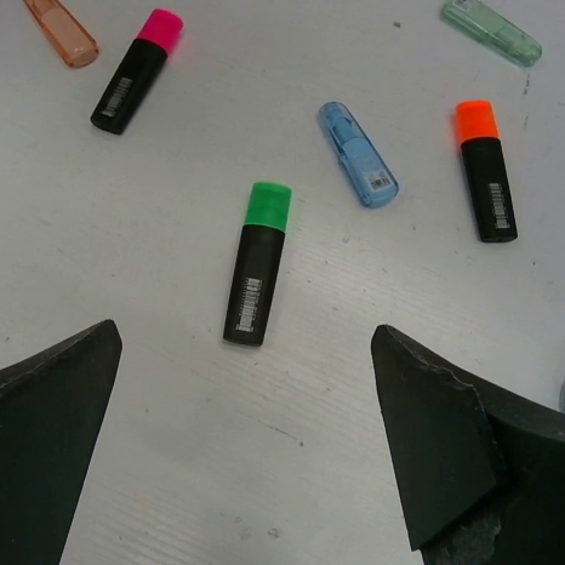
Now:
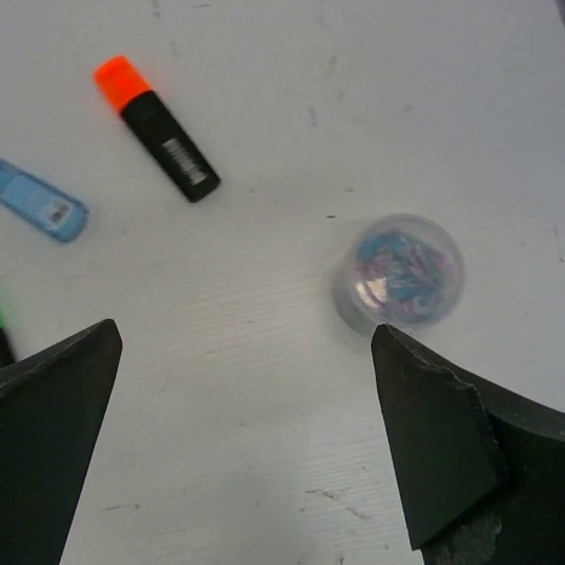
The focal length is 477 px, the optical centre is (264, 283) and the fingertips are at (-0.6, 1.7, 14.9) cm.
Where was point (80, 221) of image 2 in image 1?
[388, 198]
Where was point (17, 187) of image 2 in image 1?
[357, 145]
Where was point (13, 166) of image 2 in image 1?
[361, 130]
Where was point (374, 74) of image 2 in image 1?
out of view
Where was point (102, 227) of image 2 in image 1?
[399, 214]
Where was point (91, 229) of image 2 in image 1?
[389, 210]
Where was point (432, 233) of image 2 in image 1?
out of view
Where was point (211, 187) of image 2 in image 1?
[506, 238]
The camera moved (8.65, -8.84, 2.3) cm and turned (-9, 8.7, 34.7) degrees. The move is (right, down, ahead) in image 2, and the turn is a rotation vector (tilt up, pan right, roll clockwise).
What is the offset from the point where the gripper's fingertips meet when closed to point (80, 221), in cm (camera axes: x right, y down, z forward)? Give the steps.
Same point in image 1: (388, 198)
Lens distortion: small
Corrected for the turn = (388, 198) rotated by (9, -8.7, -34.7) degrees = (227, 88)
Parallax in x = 227 - 80 = 147 px
Pixels from centre = 227 - 264 = -37 px
Depth = (focal length * move right - pixels from centre * move ahead) / parallax = (477 * 8.65 - (-37) * 2.3) / 147 = (4126.05 - (-85.1)) / 147 = 4211.15 / 147 = 28.6 cm
Right of the camera = (x - centre x) * depth / focal length = (80 - 264) * 28.6 / 477 = -11.0 cm
Down from the camera = (y - centre y) * depth / focal length = (221 - 283) * 28.6 / 477 = -3.7 cm
From the fingertips = (right, down, depth) - fingertips = (-11.0, -3.7, 28.6) - (-0.6, 1.7, 14.9) = (-10.4, -5.4, 13.7) cm
Between the fingers? no
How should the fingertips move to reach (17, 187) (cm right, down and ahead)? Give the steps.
Same point in image 1: (357, 145)
Lens distortion: small
Corrected for the turn = (357, 145) rotated by (9, -8.7, -34.7) degrees = (168, 55)
Parallax in x = 168 - 17 = 151 px
Pixels from centre = 168 - 264 = -96 px
Depth = (focal length * move right - pixels from centre * move ahead) / parallax = (477 * 8.65 - (-96) * 2.3) / 151 = (4126.05 - (-220.8)) / 151 = 4346.85 / 151 = 28.8 cm
Right of the camera ~ -15.1 cm
Down from the camera ~ -5.9 cm
From the fingertips = (right, down, depth) - fingertips = (-15.1, -5.9, 28.8) - (-0.6, 1.7, 14.9) = (-14.5, -7.6, 13.9) cm
Between the fingers? no
